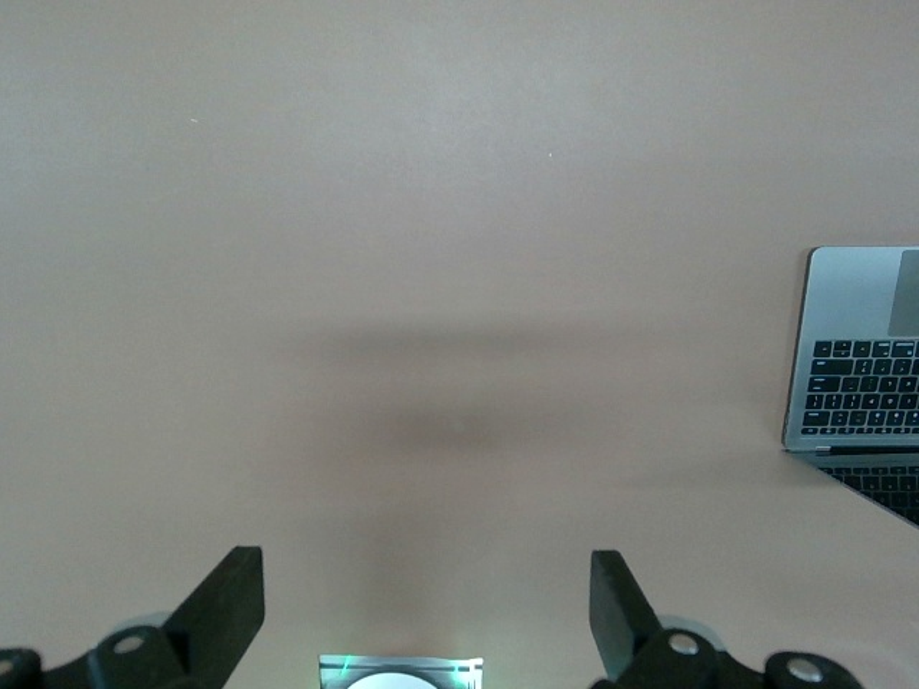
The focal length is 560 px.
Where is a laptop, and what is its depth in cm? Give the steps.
Pixel: (853, 391)
Edge pixels: (850, 247), (850, 487)
Size in the image = 487 - 247 = 240 px
Physical size ≈ 22.3 cm
Depth = focal length · physical size / size in the image = 560 · 22.3 / 240 = 52.0 cm
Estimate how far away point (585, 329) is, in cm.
55.1
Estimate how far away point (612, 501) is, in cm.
59.9
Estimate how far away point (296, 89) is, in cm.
49.9
